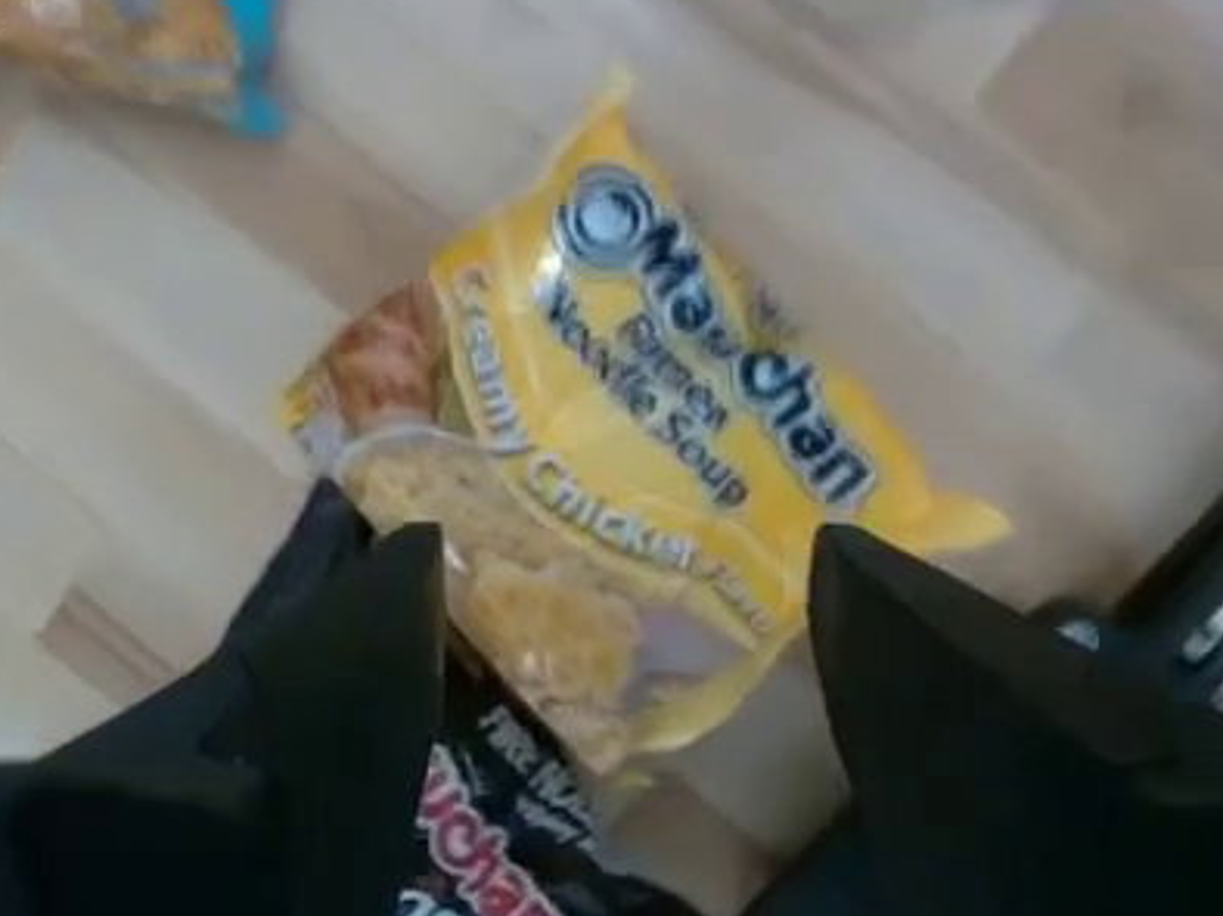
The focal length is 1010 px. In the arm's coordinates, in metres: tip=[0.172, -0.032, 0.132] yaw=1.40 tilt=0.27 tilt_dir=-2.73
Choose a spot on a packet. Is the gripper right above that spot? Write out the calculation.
Packet: at (578, 402)
Where the gripper would land: (669, 431)
Gap right in the image ~ -0.019 m
Gap up in the image ~ 0.006 m
Image right, in the arm's axes = (cos(yaw), sin(yaw)) = (cos(1.40), sin(1.40)) = (0.170, 0.985)
Image up, in the arm's axes = (-sin(yaw), cos(yaw)) = (-0.985, 0.170)
Move = gap right * image right + gap up * image up = -0.019 * (0.170, 0.985) + 0.006 * (-0.985, 0.170) = (-0.009, -0.018) m
New position = tip + move = (0.172, -0.032) + (-0.009, -0.018) = (0.163, -0.050) m
Length of the move = sqrt((-0.009)**2 + (-0.018)**2) = 0.02012 m
Lined up (within 0.02 m)? 0.02012 >= 0.02, so no
